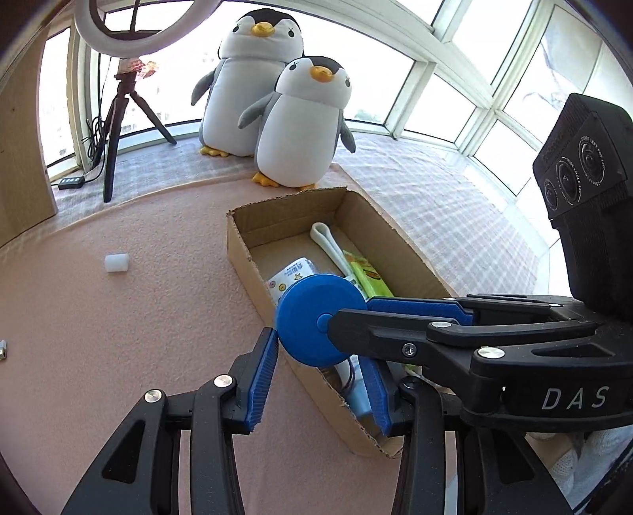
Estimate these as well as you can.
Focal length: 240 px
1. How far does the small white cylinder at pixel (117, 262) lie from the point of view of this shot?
0.205 m
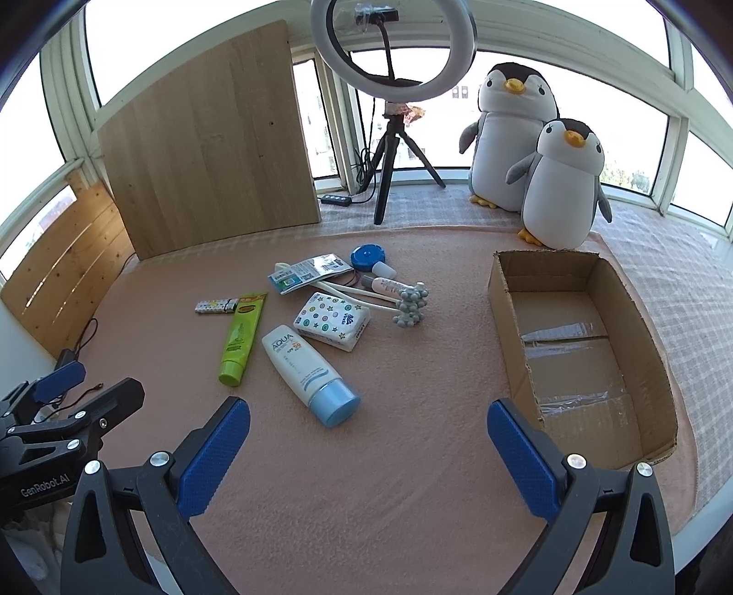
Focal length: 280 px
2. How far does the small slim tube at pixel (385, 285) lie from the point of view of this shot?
0.352 m
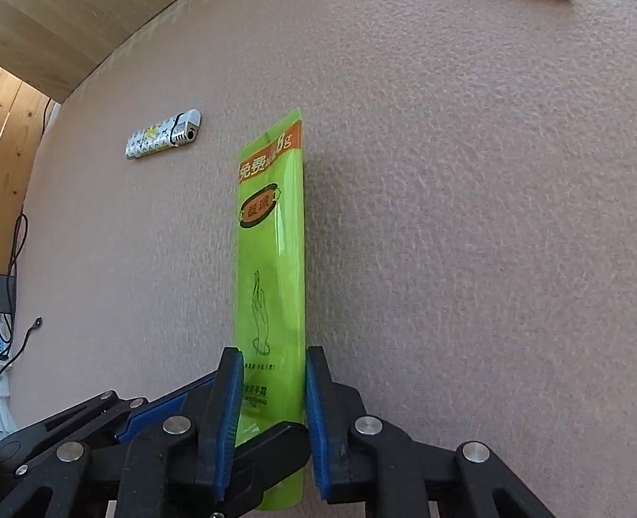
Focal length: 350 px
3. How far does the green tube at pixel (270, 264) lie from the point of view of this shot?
0.125 m
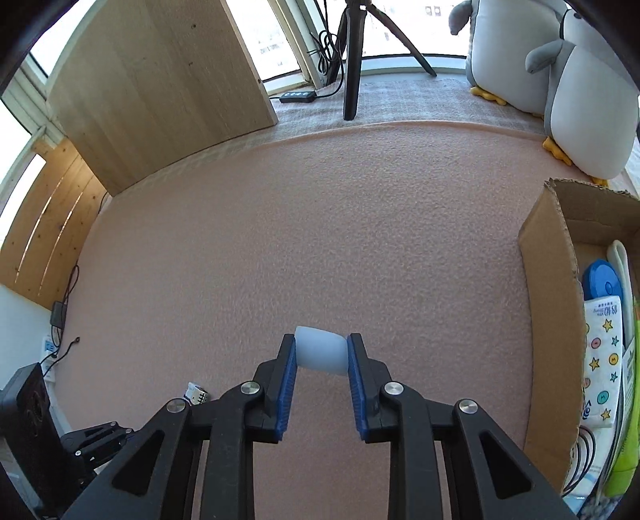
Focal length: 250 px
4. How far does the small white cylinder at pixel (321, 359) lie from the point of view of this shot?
0.117 m
